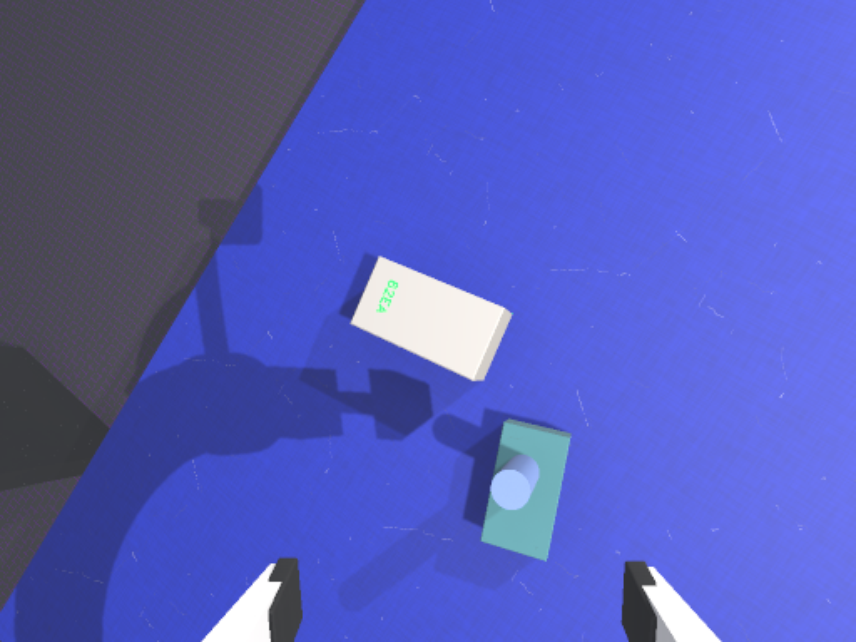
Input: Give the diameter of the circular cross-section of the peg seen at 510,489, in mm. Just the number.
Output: 19
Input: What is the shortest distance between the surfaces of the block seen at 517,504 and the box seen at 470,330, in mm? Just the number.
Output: 28
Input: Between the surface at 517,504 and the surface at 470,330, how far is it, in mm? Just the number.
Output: 98
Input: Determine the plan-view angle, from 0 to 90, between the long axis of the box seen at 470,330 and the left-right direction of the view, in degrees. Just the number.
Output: 24
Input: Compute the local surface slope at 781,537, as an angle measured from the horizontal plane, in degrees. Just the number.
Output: 0
